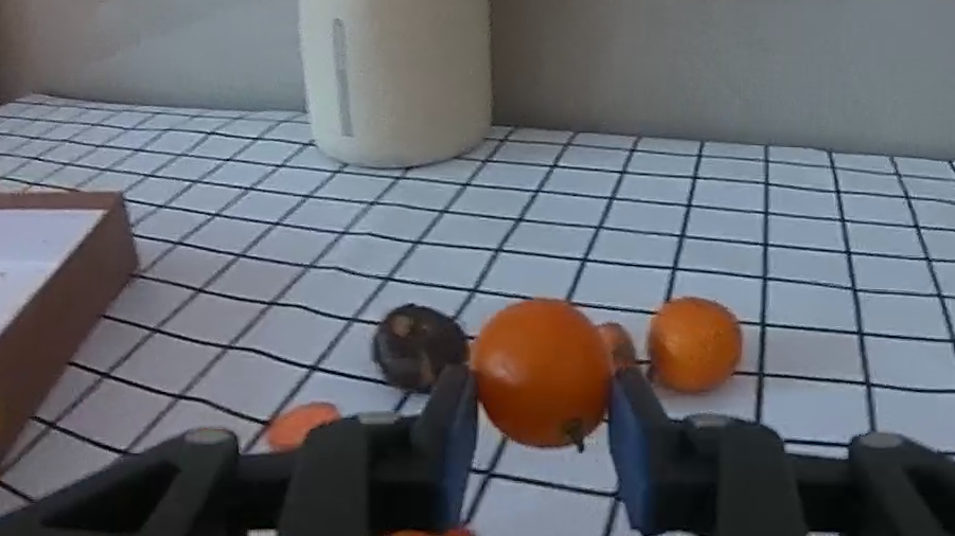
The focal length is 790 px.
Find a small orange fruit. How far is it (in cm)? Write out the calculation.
Position in the image: (690, 341)
Opposite edges: (694, 298), (694, 393)
Size in the image = 393 - 298 = 95 px
Real size ~ 3.8 cm
Distance from the camera = focal length * real size / size in the image = 790 * 3.8 / 95 = 31.6 cm
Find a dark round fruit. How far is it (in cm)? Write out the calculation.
Position in the image: (419, 341)
Opposite edges: (381, 371), (452, 319)
Size in the image = sqrt((452 - 381)**2 + (371 - 319)**2) = 88 px
Real size ~ 3.6 cm
Distance from the camera = focal length * real size / size in the image = 790 * 3.6 / 88 = 32.3 cm
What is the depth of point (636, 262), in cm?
41.1
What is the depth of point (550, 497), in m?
0.263
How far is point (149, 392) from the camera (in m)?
0.308
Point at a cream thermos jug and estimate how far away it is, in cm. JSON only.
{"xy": [395, 40], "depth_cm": 49.1}
